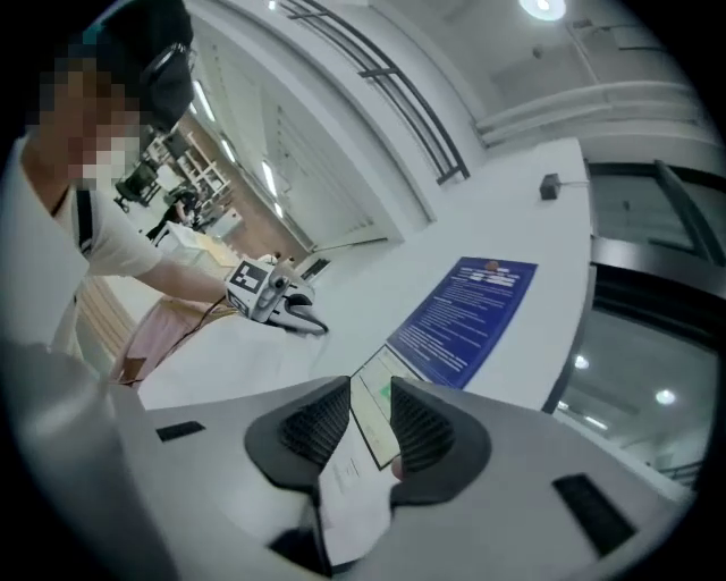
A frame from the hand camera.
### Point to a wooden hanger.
Can't see any wooden hanger.

### Please report the distance between the lens and the blue poster @ [465, 308]. (Unit: centimetres) Spell it out.
Forty-seven centimetres.

